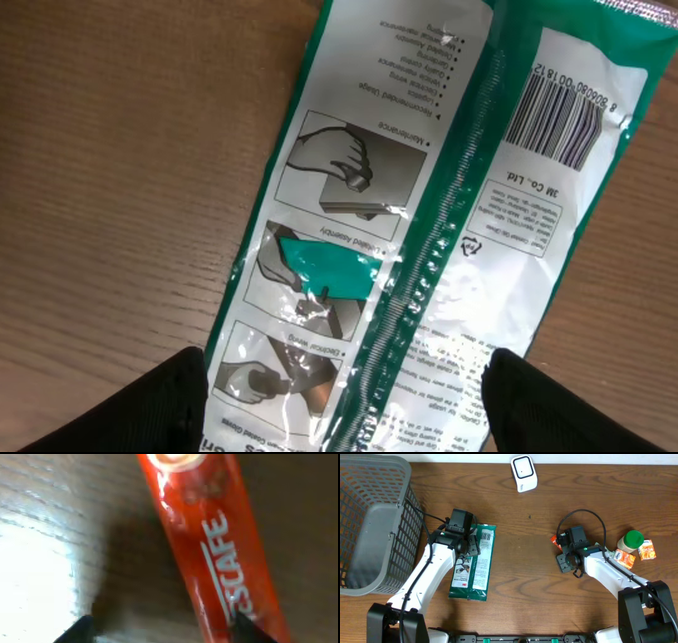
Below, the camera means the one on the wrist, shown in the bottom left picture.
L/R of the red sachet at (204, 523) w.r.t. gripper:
right
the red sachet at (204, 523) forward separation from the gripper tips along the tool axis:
0.011 meters
